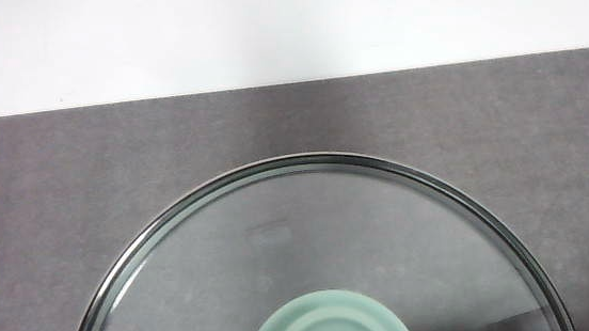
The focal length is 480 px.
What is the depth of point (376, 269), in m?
0.42
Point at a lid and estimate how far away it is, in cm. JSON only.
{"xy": [234, 288], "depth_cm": 39.9}
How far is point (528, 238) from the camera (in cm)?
43.5
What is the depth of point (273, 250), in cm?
40.9
